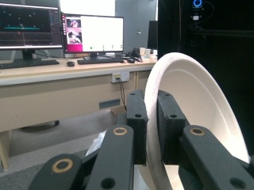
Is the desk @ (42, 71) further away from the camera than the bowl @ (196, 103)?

yes

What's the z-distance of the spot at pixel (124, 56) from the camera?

I'd say 186 centimetres.

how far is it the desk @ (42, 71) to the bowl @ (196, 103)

Around 134 centimetres, point to point.

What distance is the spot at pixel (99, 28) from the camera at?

That's 173 centimetres.

